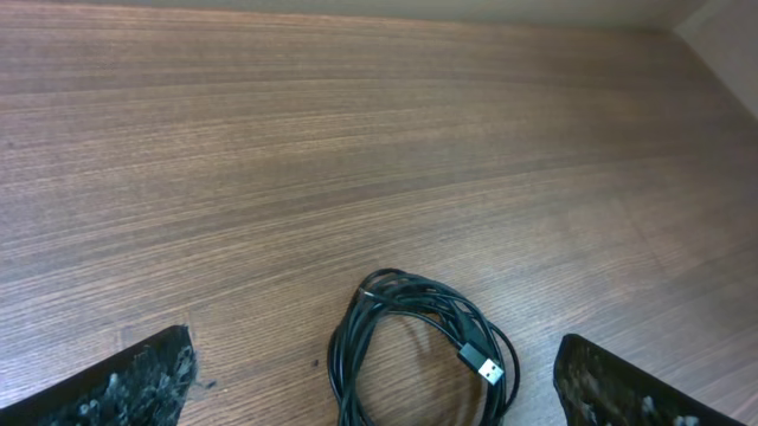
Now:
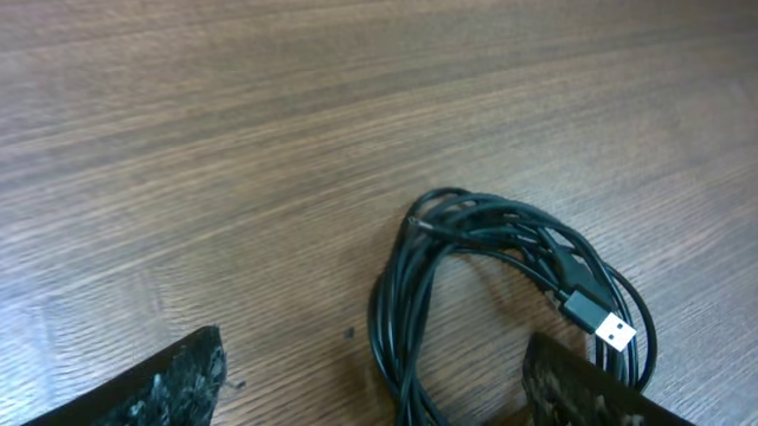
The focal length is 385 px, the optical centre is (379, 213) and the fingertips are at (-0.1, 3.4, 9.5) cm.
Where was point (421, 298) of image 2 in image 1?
[363, 342]
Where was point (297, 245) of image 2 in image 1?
[285, 302]
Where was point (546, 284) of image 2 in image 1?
[451, 338]
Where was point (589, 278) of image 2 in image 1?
[479, 335]
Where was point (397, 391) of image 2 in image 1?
[342, 401]
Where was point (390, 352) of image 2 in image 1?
[340, 376]
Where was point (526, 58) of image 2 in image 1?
[457, 177]
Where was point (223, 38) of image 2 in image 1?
[247, 160]
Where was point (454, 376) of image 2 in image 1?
[384, 399]
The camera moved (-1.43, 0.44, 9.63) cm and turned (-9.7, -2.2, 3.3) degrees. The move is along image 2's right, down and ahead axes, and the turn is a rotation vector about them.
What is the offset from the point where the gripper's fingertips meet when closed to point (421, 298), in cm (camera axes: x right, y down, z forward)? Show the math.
Same point in image 1: (363, 342)
Lens distortion: small
Without the rotation = (363, 342) rotated by (9.7, 2.2, -3.3) degrees = (383, 273)
Disparity in x = 383 - 421 = -38 px
Pixels from centre = 383 - 379 = 4 px
Depth = (focal length * move right - pixels from centre * move ahead) / disparity = (385 * (-1.43) - 4 * 9.63) / (-38) = (-550.55 - 38.52) / (-38) = -589.07 / (-38) = 15.5 cm
Right of the camera = (x - centre x) * depth / focal length = (421 - 379) * 15.5 / 385 = 1.7 cm
Down from the camera = (y - centre y) * depth / focal length = (298 - 213) * 15.5 / 385 = 3.4 cm
From the fingertips = (right, down, depth) - fingertips = (1.7, 3.4, 15.5) - (-0.1, 3.4, 9.5) = (1.8, 0.0, 6.0) cm
Would the fingertips close on that exact spot? no
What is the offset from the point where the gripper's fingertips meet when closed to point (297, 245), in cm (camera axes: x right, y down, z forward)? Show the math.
Same point in image 1: (285, 302)
Lens distortion: small
Without the rotation = (285, 302) rotated by (9.7, 2.2, -3.3) degrees = (306, 240)
Disparity in x = 306 - 297 = 9 px, too small to triangulate
Depth ≈ 17.2 cm
Right of the camera = (x - centre x) * depth / focal length = (297 - 379) * 17.2 / 385 = -3.7 cm
Down from the camera = (y - centre y) * depth / focal length = (245 - 213) * 17.2 / 385 = 1.4 cm
From the fingertips = (right, down, depth) - fingertips = (-3.7, 1.4, 17.2) - (-0.1, 3.4, 9.5) = (-3.6, -2.0, 7.7) cm
Would the fingertips close on that exact spot? no
